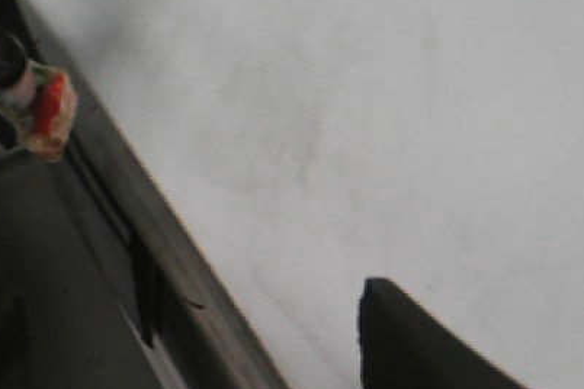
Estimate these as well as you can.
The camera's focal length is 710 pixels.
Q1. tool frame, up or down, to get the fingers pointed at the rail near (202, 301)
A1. down

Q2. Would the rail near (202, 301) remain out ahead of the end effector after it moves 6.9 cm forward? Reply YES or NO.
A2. YES

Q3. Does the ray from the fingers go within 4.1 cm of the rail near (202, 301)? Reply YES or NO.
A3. NO

